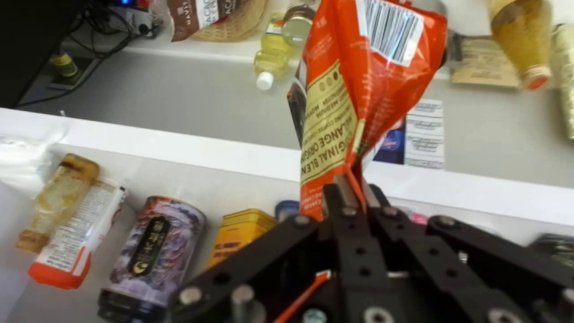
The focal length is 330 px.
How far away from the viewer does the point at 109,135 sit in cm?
39.6

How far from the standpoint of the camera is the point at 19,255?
1.627ft

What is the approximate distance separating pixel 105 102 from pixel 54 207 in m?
0.50

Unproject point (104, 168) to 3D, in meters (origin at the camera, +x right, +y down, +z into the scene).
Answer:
(-0.238, 0.008, 0.424)

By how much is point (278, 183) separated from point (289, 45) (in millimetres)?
474

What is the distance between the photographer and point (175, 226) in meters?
0.44

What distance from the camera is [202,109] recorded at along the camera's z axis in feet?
2.46

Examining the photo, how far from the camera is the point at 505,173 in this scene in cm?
54.8

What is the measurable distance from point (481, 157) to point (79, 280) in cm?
63.0

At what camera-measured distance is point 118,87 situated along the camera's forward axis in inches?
32.56

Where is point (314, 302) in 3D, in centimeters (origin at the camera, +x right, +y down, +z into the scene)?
(0.7, 3.7, 8.8)

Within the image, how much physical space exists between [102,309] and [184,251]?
0.11 meters

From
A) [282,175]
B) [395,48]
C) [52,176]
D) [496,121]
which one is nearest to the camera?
[395,48]

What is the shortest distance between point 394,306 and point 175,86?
81.9cm

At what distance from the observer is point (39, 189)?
1.383ft

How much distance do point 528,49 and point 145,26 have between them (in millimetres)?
848

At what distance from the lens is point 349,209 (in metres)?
0.13

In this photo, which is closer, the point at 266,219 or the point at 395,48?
the point at 395,48

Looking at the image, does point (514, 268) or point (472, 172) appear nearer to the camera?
point (514, 268)

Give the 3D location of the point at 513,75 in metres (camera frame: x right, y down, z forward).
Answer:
(0.428, -0.166, 0.628)

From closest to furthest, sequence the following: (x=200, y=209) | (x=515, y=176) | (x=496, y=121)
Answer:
1. (x=200, y=209)
2. (x=515, y=176)
3. (x=496, y=121)

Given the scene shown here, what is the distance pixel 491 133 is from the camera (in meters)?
0.59

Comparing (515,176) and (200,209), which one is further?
(515,176)
